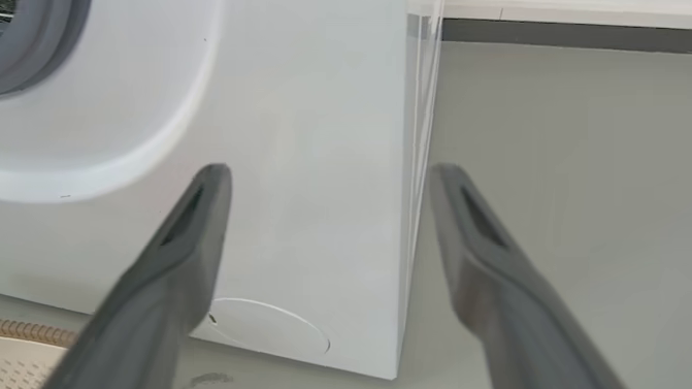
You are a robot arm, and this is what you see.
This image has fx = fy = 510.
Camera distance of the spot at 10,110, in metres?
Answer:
approx. 0.313 m
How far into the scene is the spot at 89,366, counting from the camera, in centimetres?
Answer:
approx. 6.6 cm
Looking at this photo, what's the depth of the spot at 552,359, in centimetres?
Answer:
approx. 7.0 cm
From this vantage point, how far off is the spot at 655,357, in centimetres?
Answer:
approx. 49.8 cm
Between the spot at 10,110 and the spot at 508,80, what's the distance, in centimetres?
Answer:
approx. 66.7 cm
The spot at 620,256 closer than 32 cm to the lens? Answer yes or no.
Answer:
no
